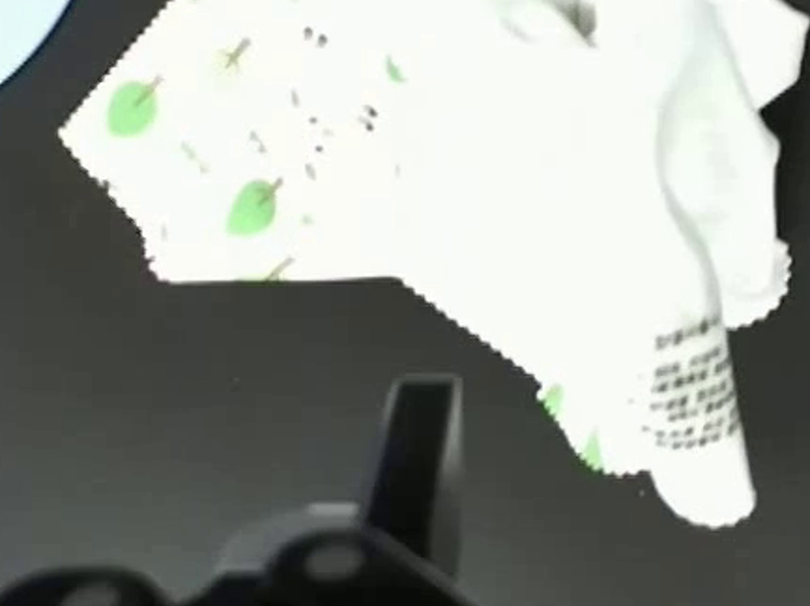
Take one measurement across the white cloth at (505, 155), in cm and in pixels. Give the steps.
Physical span: about 15.8 cm
Edges: (171, 2), (787, 284)
Span in pixels = sqrt((787 - 171)^2 + (284 - 2)^2) = 677 px
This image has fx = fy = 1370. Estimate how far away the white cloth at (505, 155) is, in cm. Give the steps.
Distance = focal length * physical span / span in pixels = 1370 * 15.8 / 677 = 32.0 cm
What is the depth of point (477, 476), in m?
0.36
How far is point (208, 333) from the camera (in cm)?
36.7
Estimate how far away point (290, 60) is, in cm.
31.2
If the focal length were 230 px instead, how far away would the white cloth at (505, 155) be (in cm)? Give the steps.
Distance = focal length * physical span / span in pixels = 230 * 15.8 / 677 = 5.4 cm
